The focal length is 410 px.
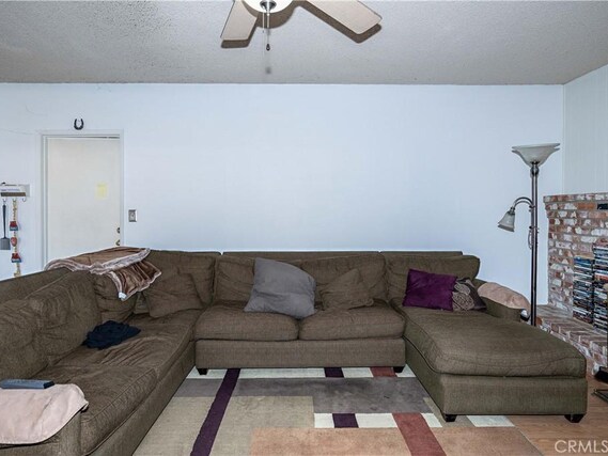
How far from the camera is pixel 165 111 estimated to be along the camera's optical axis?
4124 millimetres

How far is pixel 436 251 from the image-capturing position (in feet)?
13.5

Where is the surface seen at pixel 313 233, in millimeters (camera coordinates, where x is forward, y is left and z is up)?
(4166, -97, -55)

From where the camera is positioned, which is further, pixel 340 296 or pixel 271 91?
pixel 271 91

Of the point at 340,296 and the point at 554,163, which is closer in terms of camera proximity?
the point at 340,296

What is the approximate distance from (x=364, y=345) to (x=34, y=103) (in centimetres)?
401

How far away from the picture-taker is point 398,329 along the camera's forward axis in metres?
3.17

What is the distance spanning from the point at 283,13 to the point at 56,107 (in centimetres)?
281

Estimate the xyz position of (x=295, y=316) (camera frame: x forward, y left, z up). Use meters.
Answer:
(3.25, 0.07, -0.70)

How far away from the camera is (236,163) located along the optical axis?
4.13 meters

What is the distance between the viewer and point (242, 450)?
84.7 inches

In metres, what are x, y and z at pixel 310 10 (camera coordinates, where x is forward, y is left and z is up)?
(2.61, -0.04, 1.39)

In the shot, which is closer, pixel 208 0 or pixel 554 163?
pixel 208 0

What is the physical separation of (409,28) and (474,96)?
163 cm

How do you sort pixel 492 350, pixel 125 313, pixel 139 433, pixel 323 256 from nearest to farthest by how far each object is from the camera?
pixel 139 433
pixel 492 350
pixel 125 313
pixel 323 256

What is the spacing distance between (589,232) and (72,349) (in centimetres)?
416

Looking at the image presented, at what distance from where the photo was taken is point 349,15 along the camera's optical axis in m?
1.99

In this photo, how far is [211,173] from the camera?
413cm

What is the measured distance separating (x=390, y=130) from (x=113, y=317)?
3.04 metres

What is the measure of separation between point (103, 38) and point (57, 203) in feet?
7.35

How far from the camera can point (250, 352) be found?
3109 mm

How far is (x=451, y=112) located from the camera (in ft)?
13.7

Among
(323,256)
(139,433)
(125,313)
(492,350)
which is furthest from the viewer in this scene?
(323,256)
